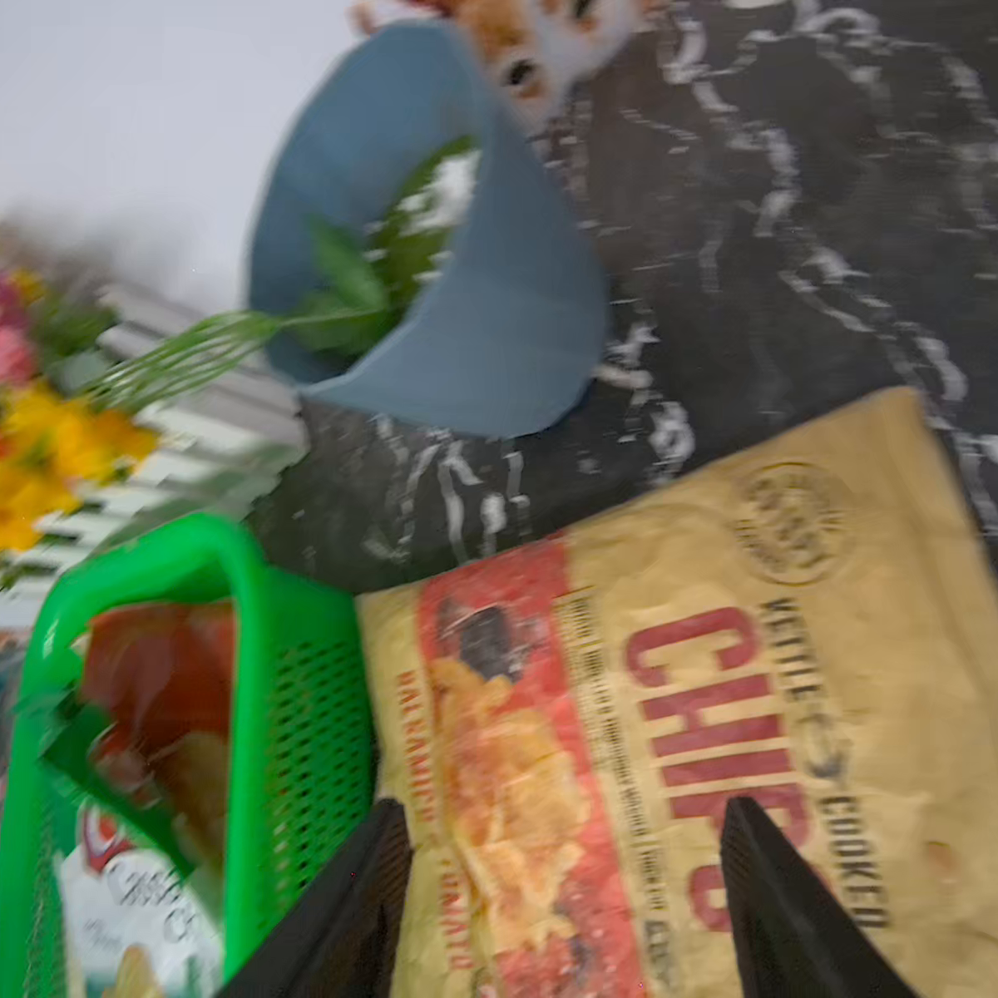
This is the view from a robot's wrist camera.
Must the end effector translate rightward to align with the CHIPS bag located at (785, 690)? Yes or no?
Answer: Yes
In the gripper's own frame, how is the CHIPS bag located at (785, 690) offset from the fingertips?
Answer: Right by 83 mm, down by 67 mm and forward by 101 mm
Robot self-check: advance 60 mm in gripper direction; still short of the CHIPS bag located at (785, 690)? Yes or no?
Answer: Yes
